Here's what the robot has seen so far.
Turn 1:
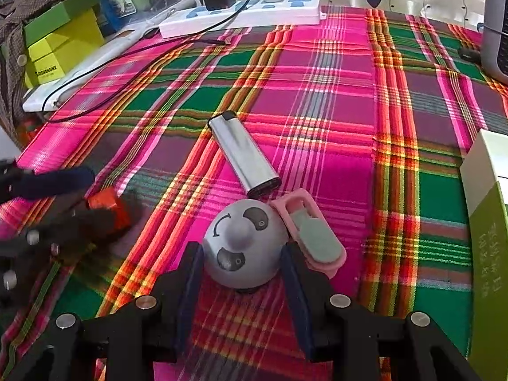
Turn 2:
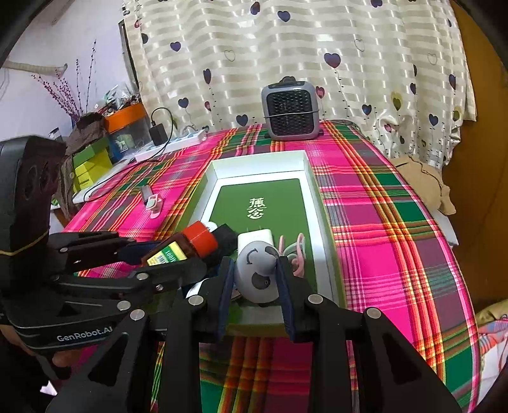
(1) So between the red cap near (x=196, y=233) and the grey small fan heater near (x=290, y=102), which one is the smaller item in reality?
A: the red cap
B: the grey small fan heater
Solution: A
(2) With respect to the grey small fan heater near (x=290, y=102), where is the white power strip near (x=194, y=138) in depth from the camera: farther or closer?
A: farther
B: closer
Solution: A
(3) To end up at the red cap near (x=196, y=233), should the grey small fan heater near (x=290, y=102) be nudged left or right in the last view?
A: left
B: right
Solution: A
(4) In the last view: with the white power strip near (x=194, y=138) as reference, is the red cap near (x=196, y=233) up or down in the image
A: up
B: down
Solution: B
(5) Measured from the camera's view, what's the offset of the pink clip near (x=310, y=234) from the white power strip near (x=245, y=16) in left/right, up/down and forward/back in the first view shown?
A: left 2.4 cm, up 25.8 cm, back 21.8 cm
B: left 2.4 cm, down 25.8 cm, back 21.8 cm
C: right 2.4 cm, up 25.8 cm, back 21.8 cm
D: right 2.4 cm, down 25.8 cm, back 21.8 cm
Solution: D
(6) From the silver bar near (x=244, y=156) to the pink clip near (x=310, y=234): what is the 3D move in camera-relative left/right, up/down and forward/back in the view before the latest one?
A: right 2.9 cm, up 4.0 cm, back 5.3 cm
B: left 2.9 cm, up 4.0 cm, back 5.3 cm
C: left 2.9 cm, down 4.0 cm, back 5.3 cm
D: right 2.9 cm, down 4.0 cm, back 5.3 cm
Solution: D
